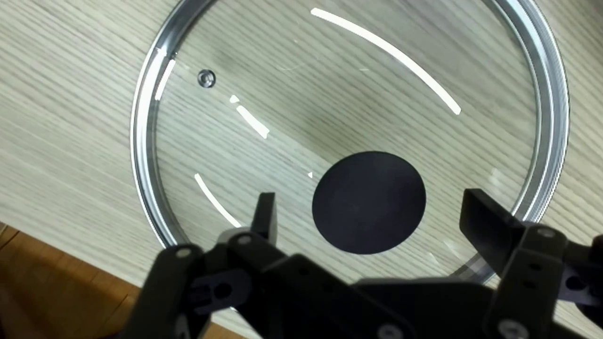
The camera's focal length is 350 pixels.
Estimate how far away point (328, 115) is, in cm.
23.0
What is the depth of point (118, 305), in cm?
121.2
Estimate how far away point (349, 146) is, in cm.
23.8
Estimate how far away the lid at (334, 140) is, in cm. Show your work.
True size ≈ 29.5 cm
Edges: (132, 140), (566, 140)
Apparent size = 566 - 132 = 434 px
Distance from the camera = focal length * true size / apparent size = 350 * 29.5 / 434 = 23.8 cm
